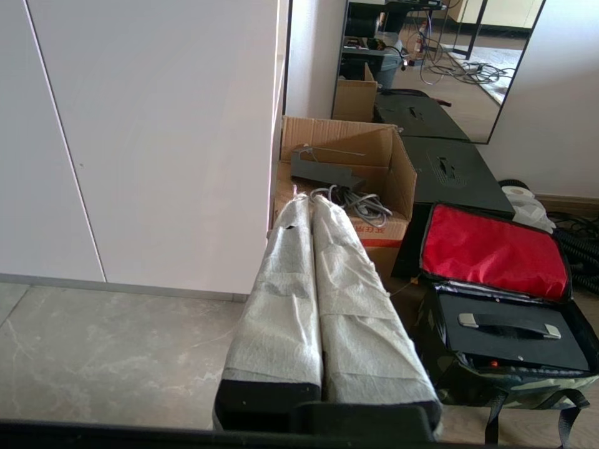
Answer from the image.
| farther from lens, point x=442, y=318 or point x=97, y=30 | point x=442, y=318 |
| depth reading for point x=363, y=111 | 1.27 meters |
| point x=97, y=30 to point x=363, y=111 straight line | 0.87 meters |
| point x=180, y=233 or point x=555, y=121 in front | point x=180, y=233 |
